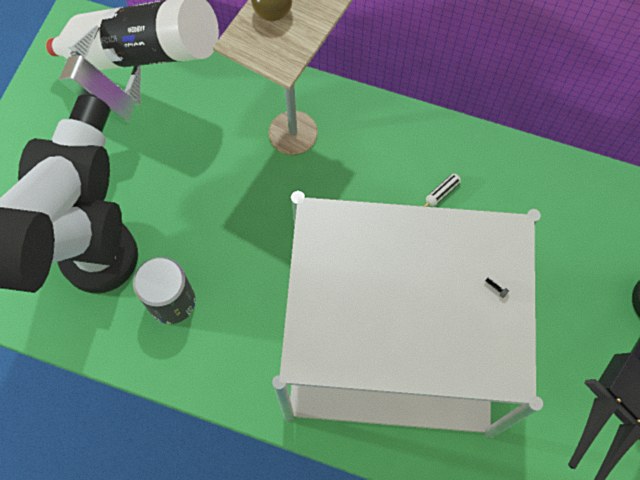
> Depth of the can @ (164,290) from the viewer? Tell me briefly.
Approximately 3.7 ft.
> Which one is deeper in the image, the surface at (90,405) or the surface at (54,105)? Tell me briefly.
The surface at (90,405).
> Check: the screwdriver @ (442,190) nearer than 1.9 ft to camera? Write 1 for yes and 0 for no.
0
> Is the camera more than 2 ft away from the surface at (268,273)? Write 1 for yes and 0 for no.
1
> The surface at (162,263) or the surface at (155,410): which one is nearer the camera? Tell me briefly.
The surface at (162,263), I think.
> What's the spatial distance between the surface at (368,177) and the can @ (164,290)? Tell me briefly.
Close to 1.3 ft.
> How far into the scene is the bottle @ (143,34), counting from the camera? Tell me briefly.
It's about 3.7 ft away.
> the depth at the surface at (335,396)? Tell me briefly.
About 3.9 ft from the camera.
